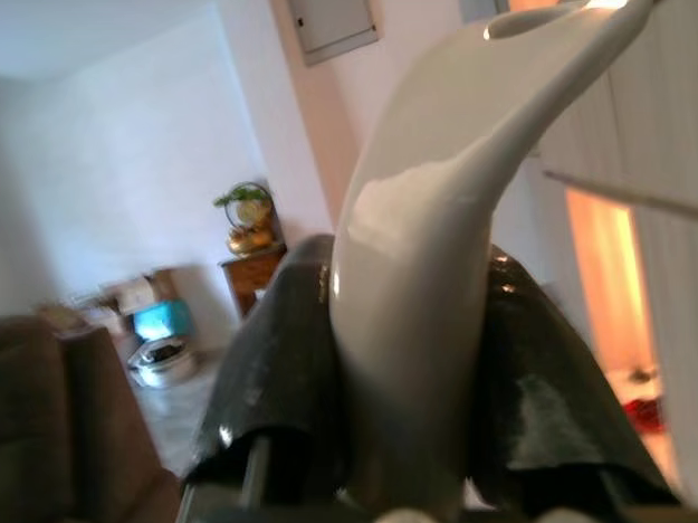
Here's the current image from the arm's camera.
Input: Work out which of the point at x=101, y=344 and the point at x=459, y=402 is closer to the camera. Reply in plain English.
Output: The closer one is the point at x=459, y=402.
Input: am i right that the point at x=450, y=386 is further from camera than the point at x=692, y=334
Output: no
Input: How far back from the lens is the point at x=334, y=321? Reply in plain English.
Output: 6.3 cm, roughly.
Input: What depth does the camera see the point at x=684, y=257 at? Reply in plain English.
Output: Roughly 84.3 cm.
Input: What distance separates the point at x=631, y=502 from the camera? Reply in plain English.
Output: I'd estimate 7.2 cm.
